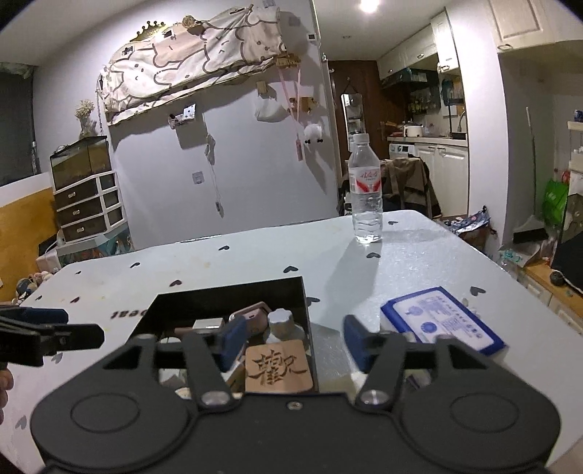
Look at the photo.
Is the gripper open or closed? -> The gripper is open, with a wide gap between its two fingers.
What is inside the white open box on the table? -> The open box is black, and it holds assorted small objects.
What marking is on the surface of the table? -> Scattered dark spots
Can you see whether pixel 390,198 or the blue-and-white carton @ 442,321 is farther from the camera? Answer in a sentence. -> Pixel 390,198 is further away.
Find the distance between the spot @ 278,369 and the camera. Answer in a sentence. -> It's roughly 24.8 centimeters from the lens.
